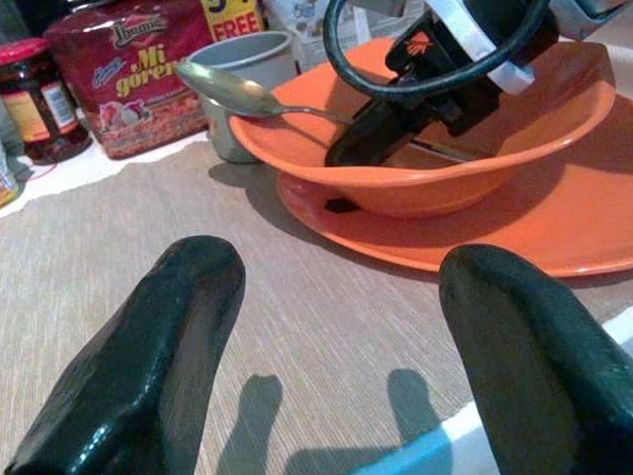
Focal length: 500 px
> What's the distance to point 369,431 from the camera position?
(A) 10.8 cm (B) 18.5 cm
B
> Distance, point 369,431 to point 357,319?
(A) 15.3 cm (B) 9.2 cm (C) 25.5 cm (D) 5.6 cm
D
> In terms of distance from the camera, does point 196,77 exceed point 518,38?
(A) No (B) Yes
B
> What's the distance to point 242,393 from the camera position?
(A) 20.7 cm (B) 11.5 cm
A
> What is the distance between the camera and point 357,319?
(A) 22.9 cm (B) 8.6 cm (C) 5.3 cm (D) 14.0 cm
A
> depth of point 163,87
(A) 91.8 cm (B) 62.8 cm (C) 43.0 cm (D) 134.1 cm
C
